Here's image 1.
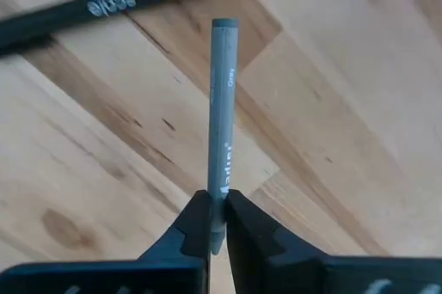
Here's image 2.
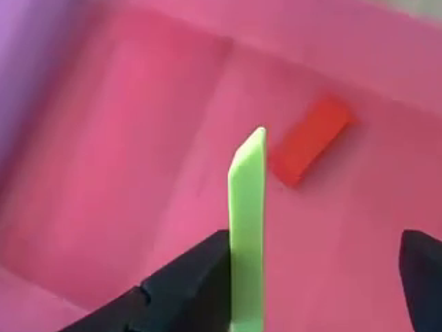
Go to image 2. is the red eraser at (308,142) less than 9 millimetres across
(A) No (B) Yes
A
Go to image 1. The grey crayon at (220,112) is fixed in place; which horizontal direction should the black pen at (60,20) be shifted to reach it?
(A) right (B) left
A
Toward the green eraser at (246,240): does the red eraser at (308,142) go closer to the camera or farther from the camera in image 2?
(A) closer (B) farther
A
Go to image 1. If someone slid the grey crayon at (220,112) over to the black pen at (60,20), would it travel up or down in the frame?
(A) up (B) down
A
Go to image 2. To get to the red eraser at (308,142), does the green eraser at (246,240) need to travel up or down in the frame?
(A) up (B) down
A
